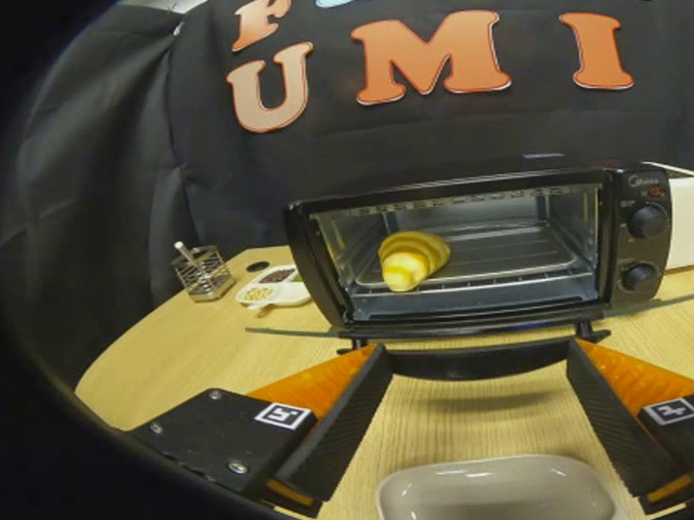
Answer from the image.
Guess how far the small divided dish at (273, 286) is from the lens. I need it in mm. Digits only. 606
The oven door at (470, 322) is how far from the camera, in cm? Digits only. 32.1
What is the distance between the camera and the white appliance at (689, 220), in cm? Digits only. 25.1
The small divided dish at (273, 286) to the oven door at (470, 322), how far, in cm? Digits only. 38.6
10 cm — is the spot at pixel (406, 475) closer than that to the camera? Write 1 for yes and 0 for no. 0
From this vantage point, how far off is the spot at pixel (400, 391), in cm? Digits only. 28.6
